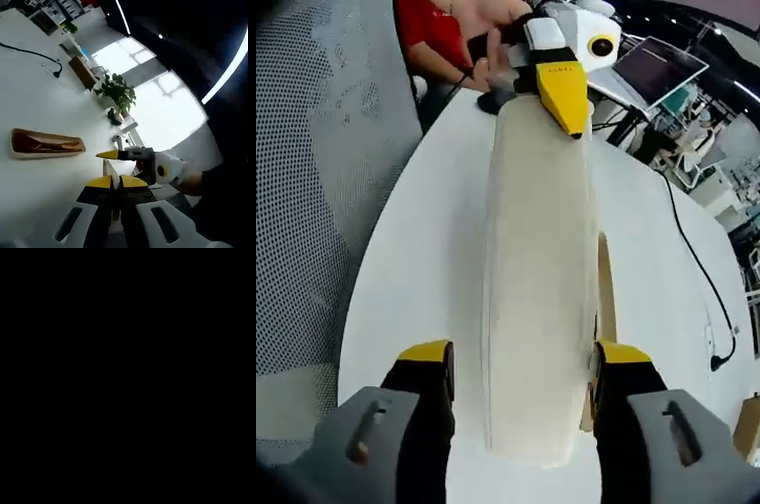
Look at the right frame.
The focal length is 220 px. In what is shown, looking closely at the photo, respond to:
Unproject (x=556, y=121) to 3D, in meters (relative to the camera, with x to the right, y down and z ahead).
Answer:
(0.026, -0.072, 0.105)

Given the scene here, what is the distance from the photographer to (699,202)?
2.50 metres

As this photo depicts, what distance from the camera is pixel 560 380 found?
8.9 centimetres

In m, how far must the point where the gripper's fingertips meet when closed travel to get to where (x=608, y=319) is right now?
0.13

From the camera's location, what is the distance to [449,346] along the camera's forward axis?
99 mm

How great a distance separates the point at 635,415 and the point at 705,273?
1.647 ft

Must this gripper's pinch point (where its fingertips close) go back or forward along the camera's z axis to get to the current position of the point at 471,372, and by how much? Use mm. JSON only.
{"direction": "forward", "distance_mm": 44}

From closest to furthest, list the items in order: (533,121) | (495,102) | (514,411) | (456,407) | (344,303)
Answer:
(514,411)
(533,121)
(456,407)
(344,303)
(495,102)

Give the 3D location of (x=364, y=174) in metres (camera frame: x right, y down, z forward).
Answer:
(-0.154, -0.082, 0.191)

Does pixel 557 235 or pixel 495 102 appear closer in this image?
pixel 557 235

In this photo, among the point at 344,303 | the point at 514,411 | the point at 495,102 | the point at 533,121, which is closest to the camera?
the point at 514,411

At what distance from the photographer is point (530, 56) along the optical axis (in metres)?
0.10

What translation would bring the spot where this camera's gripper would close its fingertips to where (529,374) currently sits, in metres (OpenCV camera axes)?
(-0.008, 0.004, -0.037)

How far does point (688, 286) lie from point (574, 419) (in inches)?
16.24

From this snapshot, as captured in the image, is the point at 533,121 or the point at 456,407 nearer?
the point at 533,121

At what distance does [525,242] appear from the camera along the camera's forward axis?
9.9 centimetres

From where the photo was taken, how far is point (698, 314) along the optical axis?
311 mm

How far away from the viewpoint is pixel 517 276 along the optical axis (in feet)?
0.32

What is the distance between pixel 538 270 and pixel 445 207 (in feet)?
0.57

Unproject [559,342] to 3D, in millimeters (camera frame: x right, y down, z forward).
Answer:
(22, 41, 92)

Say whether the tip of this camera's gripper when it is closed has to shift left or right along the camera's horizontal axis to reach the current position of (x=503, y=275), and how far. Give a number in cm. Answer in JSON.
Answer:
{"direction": "left", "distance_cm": 2.0}

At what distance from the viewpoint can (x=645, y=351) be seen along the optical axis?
0.23m

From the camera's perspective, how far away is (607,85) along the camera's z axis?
405 millimetres

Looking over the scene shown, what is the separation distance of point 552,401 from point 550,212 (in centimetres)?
9.0

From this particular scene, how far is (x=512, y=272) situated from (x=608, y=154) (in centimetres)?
47.2

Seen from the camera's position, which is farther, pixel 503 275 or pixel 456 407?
pixel 456 407

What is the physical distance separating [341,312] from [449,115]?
338 millimetres
